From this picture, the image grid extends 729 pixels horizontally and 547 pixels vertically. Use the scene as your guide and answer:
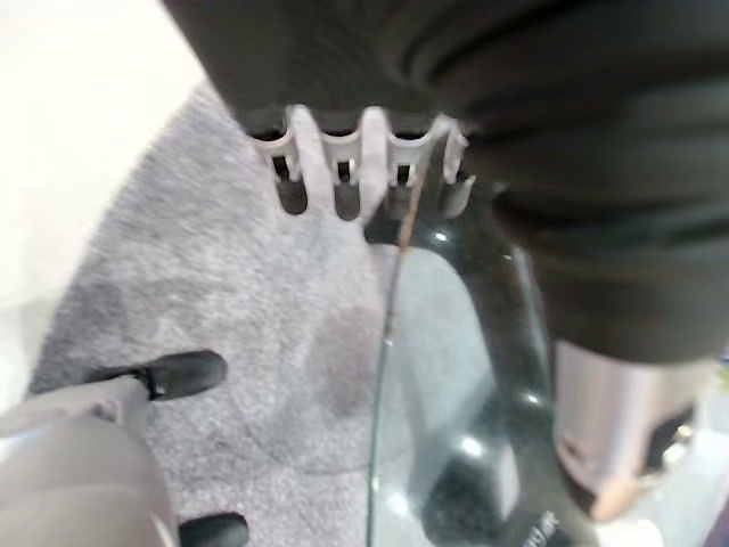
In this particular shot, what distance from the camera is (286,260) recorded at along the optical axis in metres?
0.70

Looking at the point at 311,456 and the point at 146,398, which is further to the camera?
the point at 311,456

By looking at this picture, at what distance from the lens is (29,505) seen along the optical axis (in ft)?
0.66

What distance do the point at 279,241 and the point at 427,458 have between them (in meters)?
0.51

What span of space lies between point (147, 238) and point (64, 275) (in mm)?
127

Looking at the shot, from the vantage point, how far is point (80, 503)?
0.21 m

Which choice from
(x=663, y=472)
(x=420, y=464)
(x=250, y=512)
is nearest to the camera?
(x=663, y=472)

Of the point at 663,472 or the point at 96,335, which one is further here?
the point at 96,335

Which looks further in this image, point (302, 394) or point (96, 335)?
point (302, 394)

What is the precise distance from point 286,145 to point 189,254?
577 millimetres

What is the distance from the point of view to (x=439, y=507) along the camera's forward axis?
0.34 metres

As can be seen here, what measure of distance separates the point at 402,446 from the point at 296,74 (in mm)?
321

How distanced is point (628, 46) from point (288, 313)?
68.8cm

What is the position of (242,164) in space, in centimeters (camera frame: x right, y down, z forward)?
(-25.2, -24.7, 68.1)

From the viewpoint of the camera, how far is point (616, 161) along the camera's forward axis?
0.04 meters

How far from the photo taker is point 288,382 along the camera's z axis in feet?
2.23

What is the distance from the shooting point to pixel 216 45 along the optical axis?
6.6cm

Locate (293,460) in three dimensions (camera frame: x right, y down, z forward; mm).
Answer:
(-151, 314, 671)

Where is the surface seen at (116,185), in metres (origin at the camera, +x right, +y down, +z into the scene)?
(-0.427, -0.181, 0.592)

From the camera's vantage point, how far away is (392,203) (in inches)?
6.95

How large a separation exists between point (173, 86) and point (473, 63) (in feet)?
2.58

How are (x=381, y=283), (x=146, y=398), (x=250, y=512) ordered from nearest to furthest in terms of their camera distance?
(x=146, y=398), (x=250, y=512), (x=381, y=283)

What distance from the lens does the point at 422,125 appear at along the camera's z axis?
4.44 inches
